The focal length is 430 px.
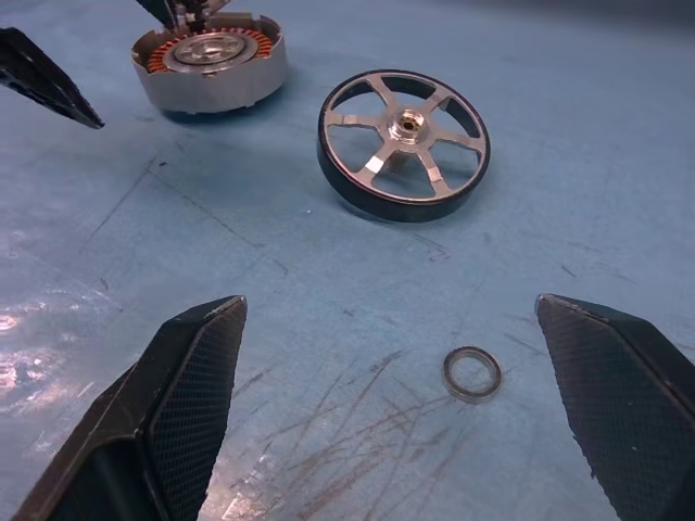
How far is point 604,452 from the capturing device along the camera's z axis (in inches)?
3.07

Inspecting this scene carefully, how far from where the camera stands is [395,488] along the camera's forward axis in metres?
0.130

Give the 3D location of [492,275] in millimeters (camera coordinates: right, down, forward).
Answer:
(63, 5, 182)

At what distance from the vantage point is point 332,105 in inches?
8.36

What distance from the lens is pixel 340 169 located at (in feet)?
0.636

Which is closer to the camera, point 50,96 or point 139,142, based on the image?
point 50,96

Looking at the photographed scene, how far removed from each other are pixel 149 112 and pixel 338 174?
0.543ft

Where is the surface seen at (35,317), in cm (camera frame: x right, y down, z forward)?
(-12.9, 2.3, 17.8)

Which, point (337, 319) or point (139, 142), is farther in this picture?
point (139, 142)

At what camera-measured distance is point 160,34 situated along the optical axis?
0.279 metres

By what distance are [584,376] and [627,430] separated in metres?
0.014

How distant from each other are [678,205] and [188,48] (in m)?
0.288

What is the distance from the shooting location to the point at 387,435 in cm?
14.0

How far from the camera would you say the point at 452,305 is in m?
0.173

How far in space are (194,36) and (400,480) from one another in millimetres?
293

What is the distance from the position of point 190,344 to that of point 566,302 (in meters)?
0.076

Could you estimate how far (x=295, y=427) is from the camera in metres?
0.143

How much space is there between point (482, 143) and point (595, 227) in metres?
0.066

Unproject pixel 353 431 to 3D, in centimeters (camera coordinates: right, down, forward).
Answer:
(0.4, 5.6, 14.2)

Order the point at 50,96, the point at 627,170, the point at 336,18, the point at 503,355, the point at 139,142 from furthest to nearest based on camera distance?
1. the point at 336,18
2. the point at 139,142
3. the point at 627,170
4. the point at 50,96
5. the point at 503,355

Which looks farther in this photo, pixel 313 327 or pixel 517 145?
pixel 517 145

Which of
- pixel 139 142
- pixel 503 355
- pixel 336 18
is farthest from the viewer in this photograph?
pixel 336 18

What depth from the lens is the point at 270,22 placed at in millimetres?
280
